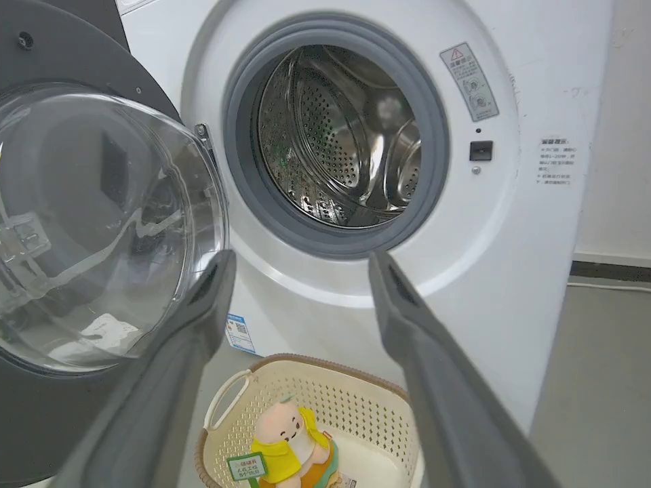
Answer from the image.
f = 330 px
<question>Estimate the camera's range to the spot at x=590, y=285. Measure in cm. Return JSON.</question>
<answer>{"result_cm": 85.8}</answer>
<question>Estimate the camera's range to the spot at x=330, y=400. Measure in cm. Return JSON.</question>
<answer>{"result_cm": 58.3}</answer>
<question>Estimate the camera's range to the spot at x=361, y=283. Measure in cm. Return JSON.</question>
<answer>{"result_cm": 53.7}</answer>
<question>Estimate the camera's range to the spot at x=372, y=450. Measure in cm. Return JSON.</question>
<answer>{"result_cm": 56.4}</answer>
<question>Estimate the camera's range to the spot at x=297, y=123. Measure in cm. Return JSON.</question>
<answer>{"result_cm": 72.0}</answer>
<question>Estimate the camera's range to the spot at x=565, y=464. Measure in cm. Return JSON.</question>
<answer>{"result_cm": 52.6}</answer>
